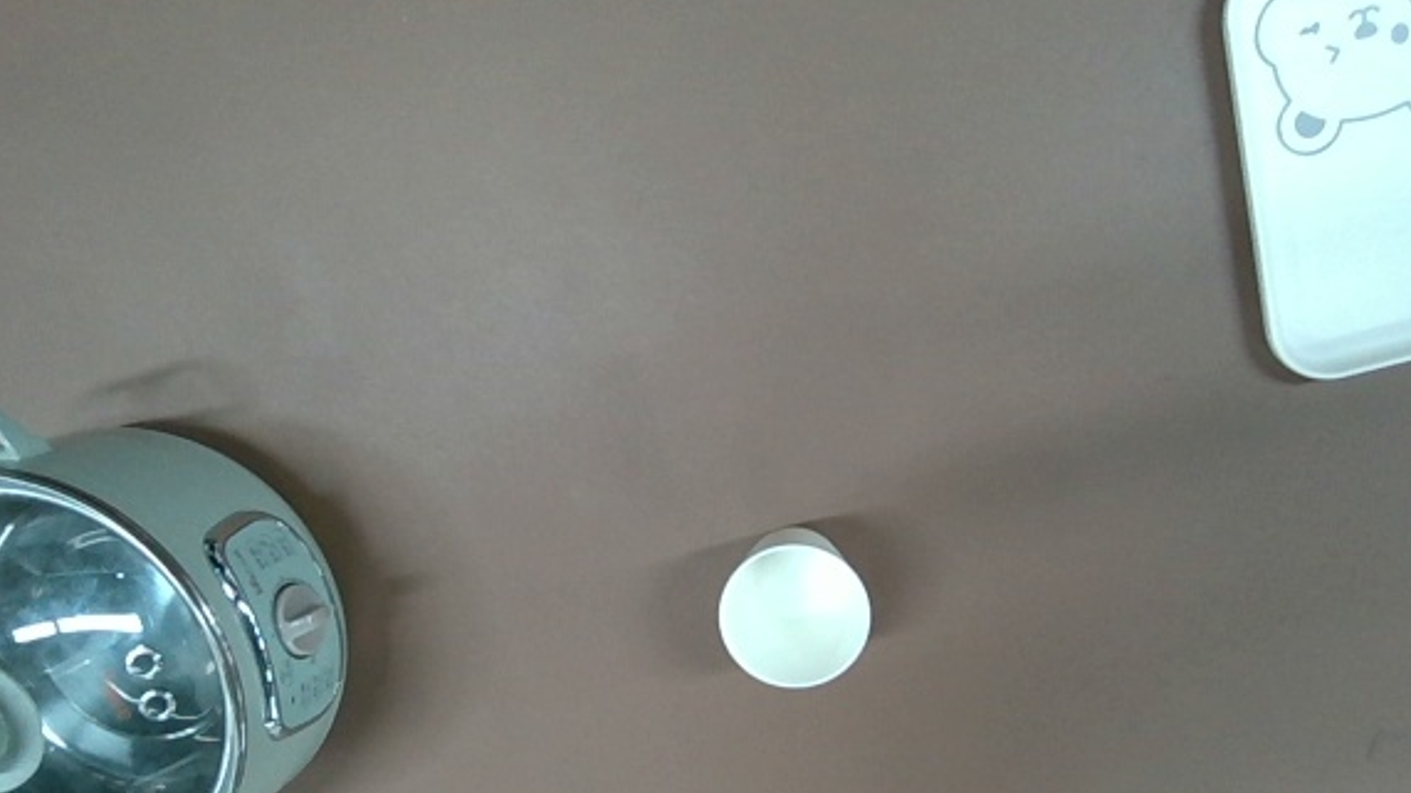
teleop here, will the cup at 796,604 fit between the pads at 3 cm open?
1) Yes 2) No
2)
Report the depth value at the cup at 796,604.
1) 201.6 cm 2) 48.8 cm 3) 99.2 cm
2)
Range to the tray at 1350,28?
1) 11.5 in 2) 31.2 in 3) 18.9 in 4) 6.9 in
3)
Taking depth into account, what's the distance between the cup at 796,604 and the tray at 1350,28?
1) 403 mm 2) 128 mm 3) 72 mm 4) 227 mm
1)
